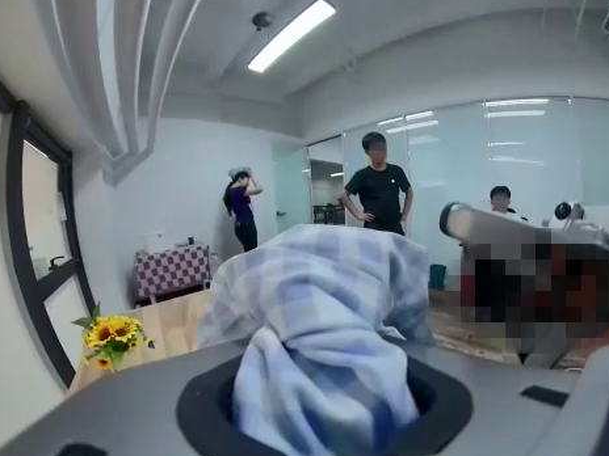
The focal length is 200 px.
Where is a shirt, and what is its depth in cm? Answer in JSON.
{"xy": [377, 189], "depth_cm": 178.5}
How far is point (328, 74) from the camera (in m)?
2.829
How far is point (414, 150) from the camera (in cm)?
245.7
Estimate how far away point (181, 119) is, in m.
2.192
